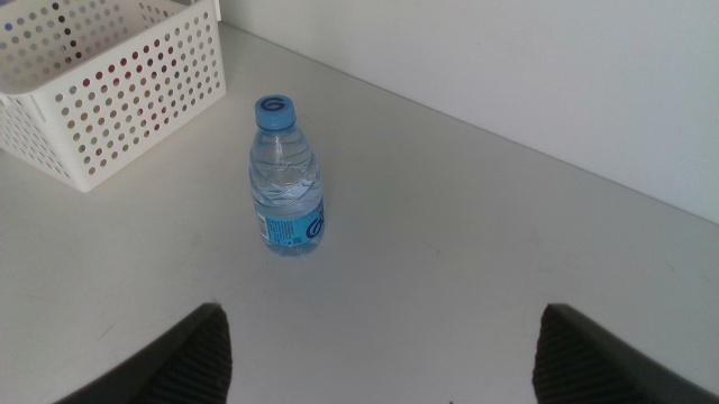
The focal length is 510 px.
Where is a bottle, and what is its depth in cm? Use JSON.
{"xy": [285, 180], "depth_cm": 44.2}
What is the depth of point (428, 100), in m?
0.699
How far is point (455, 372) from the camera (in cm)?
44.4
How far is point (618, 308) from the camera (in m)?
0.491
